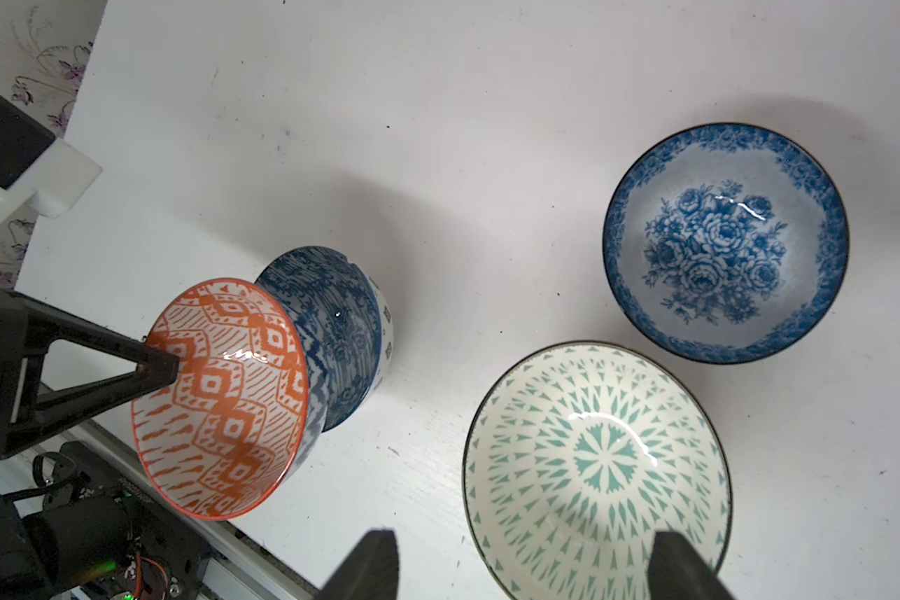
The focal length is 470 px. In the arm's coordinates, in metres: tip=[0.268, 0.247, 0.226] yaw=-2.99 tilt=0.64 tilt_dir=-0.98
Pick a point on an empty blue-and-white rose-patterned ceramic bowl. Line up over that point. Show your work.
Empty blue-and-white rose-patterned ceramic bowl: at (725, 243)
Spot straight below the gripper: (608, 425)
Error right in the image: about 0.065 m
Error up in the image: about 0.097 m
Image right, in the arm's axes = (cos(yaw), sin(yaw)) = (cos(-2.99), sin(-2.99)) = (-0.989, -0.151)
Image up, in the arm's axes = (-sin(yaw), cos(yaw)) = (0.151, -0.989)
Move = error right * image right + error up * image up = 0.065 * (-0.989, -0.151) + 0.097 * (0.151, -0.989) = (-0.050, -0.106) m
Goal = tip + move = (0.268, 0.247) + (-0.050, -0.106) = (0.218, 0.141) m
Distance to move = sqrt((-0.050)^2 + (-0.106)^2) = 0.117 m
Lined up already (within 0.02 m)? 0.117 >= 0.02, so no
